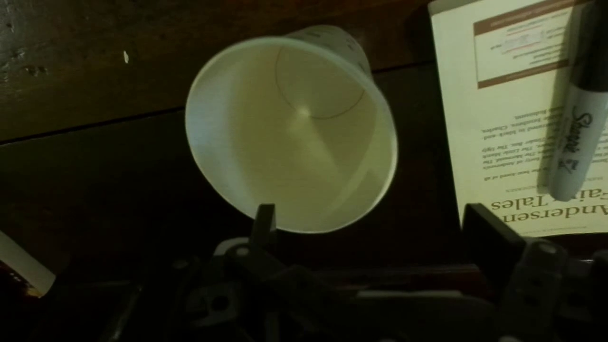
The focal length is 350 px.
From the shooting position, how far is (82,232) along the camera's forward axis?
16.00 inches

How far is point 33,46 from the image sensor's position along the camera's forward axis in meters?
0.249

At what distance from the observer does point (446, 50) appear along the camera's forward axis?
19.7cm

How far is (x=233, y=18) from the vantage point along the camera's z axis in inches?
8.60

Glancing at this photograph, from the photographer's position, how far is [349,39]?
0.204 meters

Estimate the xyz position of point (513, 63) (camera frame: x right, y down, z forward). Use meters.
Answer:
(0.115, -0.061, 0.194)

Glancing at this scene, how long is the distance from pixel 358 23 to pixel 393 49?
0.027 m

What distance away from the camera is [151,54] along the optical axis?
24.3 cm

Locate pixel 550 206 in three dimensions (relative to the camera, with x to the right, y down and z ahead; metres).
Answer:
(0.186, 0.025, 0.265)

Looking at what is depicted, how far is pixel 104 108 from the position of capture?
0.279 meters

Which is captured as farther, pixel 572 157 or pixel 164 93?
pixel 164 93

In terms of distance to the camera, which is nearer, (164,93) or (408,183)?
(164,93)

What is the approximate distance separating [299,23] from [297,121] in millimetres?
62

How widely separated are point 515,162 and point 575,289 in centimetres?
16.2

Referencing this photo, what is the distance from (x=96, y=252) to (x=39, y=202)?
0.092 m

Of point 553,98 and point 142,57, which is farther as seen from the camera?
point 142,57

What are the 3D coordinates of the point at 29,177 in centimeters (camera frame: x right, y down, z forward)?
(-27.8, 0.4, 35.0)

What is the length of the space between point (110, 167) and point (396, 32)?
0.275 metres

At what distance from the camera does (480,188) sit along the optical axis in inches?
10.36

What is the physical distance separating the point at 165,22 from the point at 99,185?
197 mm

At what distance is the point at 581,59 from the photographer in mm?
177

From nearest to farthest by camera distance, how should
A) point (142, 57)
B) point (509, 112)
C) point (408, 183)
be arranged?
1. point (509, 112)
2. point (142, 57)
3. point (408, 183)

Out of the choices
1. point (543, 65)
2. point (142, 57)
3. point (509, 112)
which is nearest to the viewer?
point (543, 65)
